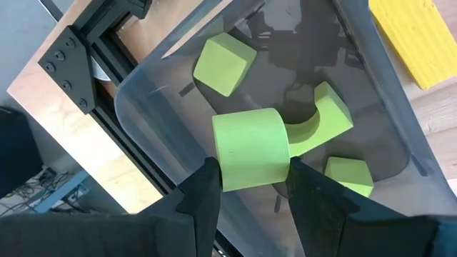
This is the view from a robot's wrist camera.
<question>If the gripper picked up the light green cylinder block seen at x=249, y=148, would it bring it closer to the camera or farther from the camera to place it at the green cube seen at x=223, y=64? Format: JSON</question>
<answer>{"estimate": "farther"}</answer>
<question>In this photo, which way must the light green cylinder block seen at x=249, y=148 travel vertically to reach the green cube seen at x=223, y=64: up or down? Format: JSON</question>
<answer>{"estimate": "up"}</answer>
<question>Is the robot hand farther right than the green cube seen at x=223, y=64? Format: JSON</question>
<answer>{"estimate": true}</answer>
